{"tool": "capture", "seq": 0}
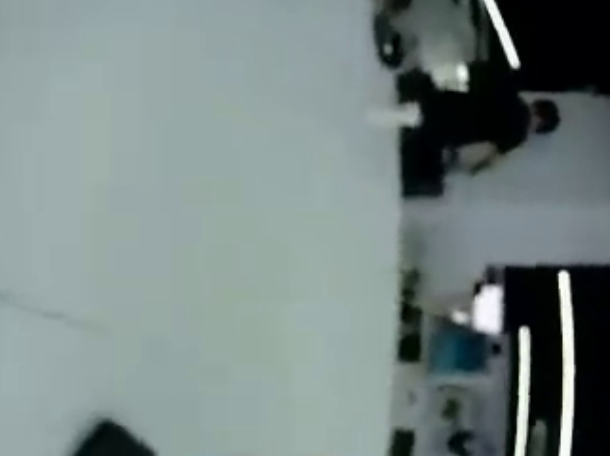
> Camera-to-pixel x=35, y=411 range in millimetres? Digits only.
128
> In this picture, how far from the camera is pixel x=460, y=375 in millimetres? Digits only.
2041
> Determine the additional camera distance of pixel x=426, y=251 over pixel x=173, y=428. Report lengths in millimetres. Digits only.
2544
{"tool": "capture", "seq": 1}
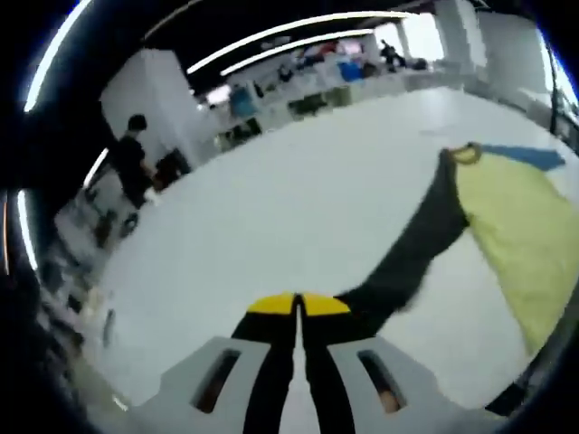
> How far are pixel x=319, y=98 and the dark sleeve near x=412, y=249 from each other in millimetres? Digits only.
3310
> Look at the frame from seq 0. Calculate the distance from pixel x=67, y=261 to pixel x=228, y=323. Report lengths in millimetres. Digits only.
147
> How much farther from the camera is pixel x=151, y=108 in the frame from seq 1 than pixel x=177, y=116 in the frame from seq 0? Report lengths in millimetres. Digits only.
1469
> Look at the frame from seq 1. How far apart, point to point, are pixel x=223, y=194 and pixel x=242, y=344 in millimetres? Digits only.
579
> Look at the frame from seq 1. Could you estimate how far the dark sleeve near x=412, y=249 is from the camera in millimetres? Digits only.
228
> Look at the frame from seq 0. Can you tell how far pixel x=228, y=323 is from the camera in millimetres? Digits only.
285
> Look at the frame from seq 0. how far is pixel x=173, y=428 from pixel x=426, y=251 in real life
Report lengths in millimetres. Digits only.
2710
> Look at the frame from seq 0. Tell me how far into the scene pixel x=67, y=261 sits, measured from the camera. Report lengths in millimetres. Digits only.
159
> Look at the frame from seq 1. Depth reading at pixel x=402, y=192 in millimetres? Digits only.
317
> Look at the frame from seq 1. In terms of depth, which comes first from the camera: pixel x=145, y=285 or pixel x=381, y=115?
pixel x=145, y=285
